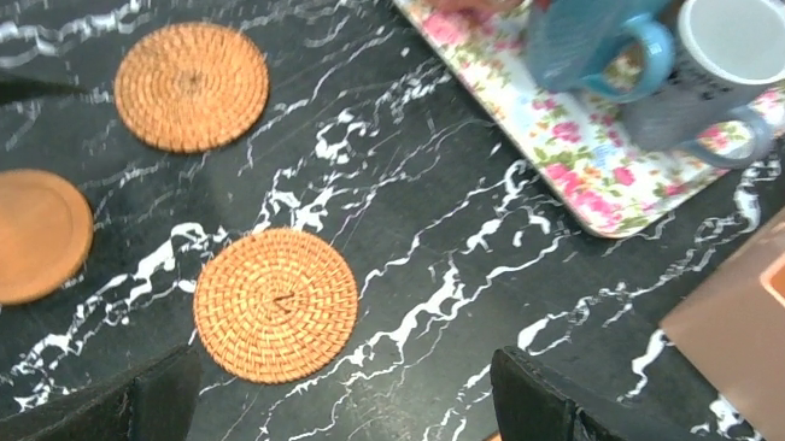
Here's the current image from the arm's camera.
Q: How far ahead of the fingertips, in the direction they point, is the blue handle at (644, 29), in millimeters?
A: roughly 215 mm
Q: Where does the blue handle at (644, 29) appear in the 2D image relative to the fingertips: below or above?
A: above
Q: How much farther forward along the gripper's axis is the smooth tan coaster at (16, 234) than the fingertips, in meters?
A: roughly 0.157 m
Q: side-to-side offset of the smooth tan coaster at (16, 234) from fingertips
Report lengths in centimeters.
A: left: 21.1 cm
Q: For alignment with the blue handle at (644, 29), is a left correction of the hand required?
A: no
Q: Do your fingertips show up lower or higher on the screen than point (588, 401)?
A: higher
